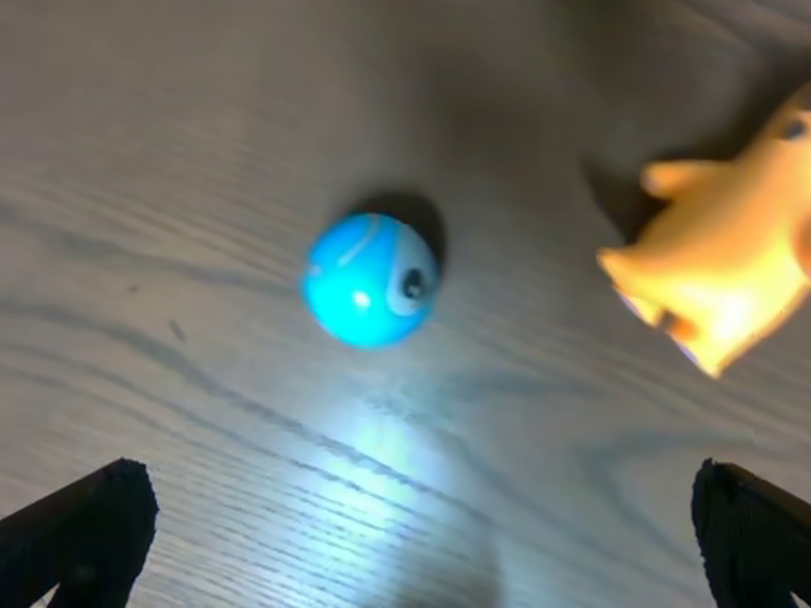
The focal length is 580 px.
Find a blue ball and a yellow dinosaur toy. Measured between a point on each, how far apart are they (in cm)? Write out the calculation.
Blue ball: pixel (370, 276), depth ≈ 23.5 cm
Yellow dinosaur toy: pixel (751, 242), depth ≈ 22.3 cm
Offset across the image ≈ 14.9 cm
Depth offset = 23.5 − 22.3 = 1.2 cm
Straight-line distance = √(offset across the image² + depth offset²) = √(14.9² + 1.2²) = 14.9 cm
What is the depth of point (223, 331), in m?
0.301
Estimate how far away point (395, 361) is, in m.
0.295
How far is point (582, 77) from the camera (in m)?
0.282
